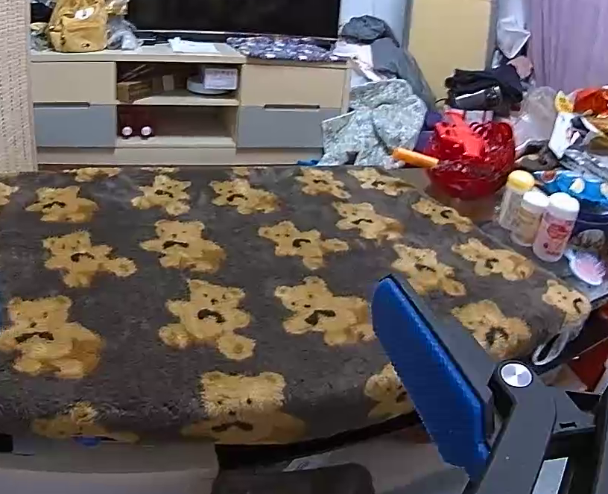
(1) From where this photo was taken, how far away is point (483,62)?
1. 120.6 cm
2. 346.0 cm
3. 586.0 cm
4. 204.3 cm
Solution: 4
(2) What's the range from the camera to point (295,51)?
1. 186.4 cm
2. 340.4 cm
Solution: 1
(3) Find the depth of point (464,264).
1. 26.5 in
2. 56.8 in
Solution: 1
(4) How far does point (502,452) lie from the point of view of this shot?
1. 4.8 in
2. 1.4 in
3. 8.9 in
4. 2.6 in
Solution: 4
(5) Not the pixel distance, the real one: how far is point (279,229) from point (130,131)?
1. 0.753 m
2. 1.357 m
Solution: 2
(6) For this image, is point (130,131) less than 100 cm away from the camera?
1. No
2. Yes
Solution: 1
